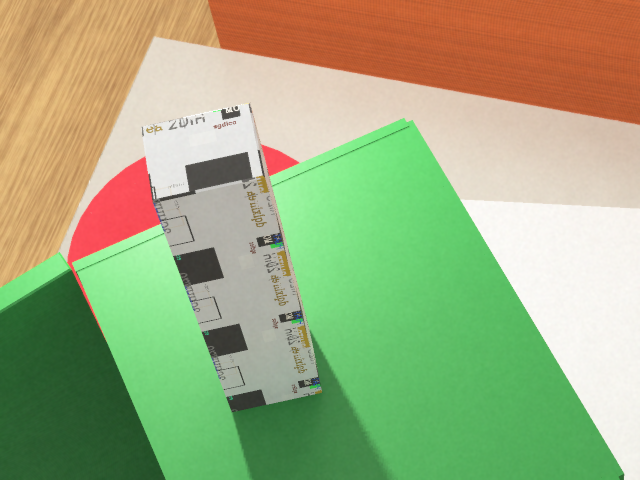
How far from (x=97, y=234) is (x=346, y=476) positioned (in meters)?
0.502

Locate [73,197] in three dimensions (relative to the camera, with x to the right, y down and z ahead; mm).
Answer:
(-311, -54, 2136)

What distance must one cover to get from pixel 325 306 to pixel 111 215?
0.444 m

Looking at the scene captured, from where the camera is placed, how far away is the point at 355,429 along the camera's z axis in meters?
0.833

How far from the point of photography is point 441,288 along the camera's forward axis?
86.9cm

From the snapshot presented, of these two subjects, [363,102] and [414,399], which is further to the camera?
[363,102]

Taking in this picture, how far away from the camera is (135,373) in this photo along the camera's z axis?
2.835 feet

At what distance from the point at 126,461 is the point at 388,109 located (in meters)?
0.383

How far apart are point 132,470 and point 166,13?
4.144 ft

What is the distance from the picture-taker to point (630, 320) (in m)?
1.201

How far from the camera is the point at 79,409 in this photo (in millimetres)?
1008

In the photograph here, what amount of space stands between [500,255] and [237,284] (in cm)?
52.5

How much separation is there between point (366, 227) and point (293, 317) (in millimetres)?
129

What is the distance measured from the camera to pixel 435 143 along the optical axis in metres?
1.300

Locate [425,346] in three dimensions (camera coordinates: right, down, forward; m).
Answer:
(0.053, 0.054, 0.852)

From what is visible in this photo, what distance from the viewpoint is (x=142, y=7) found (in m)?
2.285

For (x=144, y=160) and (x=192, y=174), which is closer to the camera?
(x=192, y=174)

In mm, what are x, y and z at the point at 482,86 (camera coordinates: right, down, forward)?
(145, -137, 1509)

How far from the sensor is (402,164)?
91.1 cm

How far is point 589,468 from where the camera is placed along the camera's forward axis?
0.808 m

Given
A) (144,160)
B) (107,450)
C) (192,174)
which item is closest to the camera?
(192,174)

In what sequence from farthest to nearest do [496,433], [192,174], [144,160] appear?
[144,160] → [496,433] → [192,174]

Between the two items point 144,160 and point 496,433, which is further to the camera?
point 144,160
